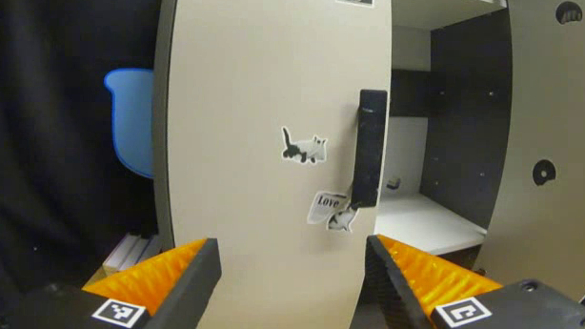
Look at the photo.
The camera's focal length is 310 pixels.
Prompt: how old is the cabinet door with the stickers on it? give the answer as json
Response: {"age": null, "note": "can't tell from the photo"}

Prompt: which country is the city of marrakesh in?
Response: marrakesh is in morocco.

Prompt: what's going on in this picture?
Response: a gripper with orange and black fingers is in front of a pale cabinet door that has a black handle and cat stickers, with shelves visible beside it.

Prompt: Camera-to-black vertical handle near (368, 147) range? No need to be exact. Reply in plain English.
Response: The black vertical handle near (368, 147) sits 30 centimeters from the camera.

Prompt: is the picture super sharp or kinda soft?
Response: kinda soft

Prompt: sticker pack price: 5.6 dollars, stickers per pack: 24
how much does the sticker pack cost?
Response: 5.6 dollars

